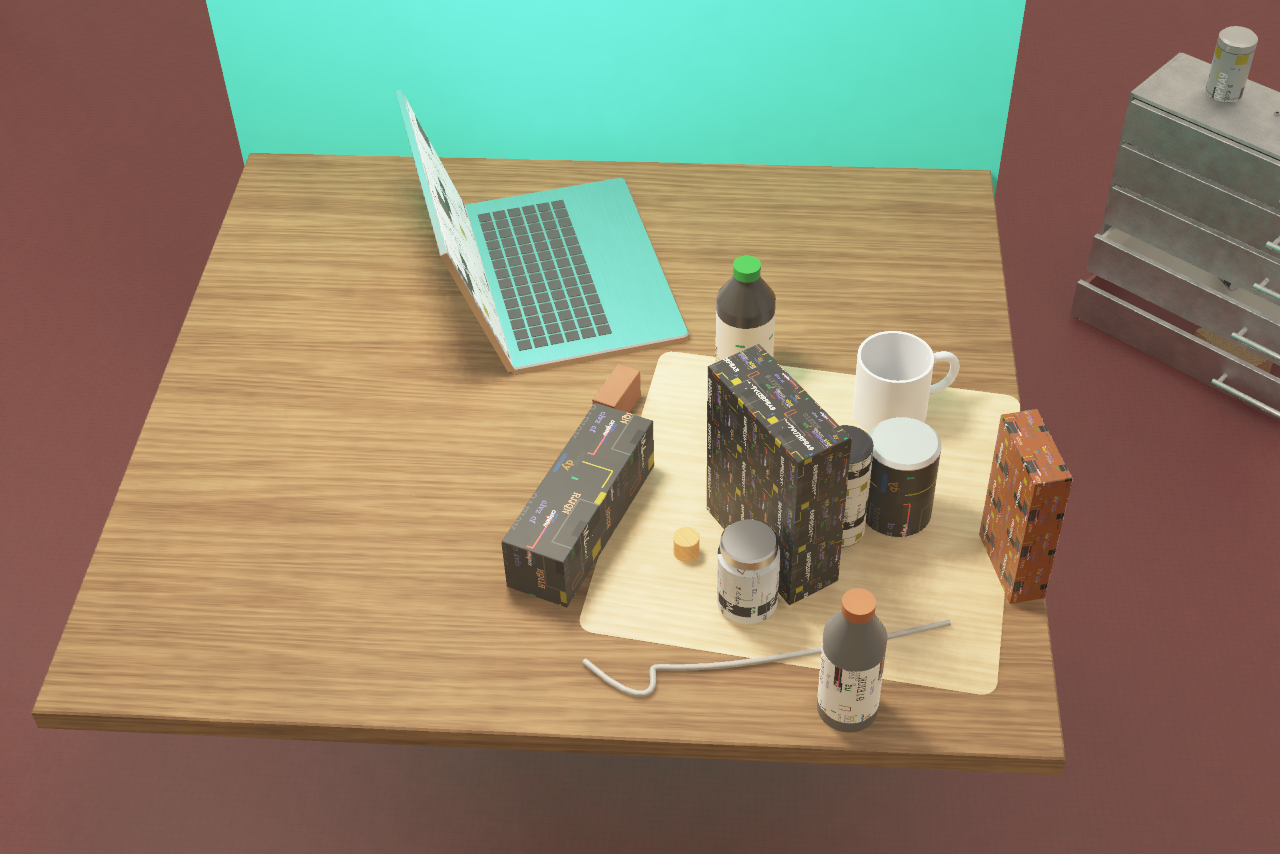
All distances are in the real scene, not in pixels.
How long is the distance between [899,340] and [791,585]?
1.123 feet

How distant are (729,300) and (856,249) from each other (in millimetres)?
312

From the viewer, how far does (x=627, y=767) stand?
2641mm

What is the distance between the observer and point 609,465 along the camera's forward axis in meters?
1.728

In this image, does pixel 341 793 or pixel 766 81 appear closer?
pixel 766 81

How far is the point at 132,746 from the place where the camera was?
2690 millimetres

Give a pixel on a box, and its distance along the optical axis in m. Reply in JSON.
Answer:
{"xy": [578, 505], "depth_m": 1.690}

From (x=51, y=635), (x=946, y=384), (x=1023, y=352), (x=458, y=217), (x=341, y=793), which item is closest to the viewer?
(x=946, y=384)

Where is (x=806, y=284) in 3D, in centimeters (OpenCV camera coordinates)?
(20.1, -17.2, 203.2)

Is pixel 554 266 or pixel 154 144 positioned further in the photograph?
pixel 154 144

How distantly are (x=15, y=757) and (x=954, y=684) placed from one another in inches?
67.10

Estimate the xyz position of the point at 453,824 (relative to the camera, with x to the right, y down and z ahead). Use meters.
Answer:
(-0.286, 0.610, 2.576)

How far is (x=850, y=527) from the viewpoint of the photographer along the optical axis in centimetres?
171.1

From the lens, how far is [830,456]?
1.557 m

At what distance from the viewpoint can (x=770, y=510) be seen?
1633mm

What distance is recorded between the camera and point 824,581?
66.57 inches

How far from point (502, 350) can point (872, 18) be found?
0.615 metres

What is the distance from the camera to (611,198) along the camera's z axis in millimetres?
2140
